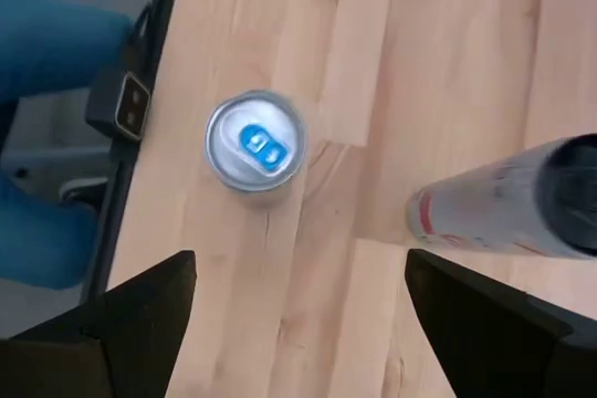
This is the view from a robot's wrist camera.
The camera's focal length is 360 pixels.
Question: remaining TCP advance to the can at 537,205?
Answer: ~5 centimeters

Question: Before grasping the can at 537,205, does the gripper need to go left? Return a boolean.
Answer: False

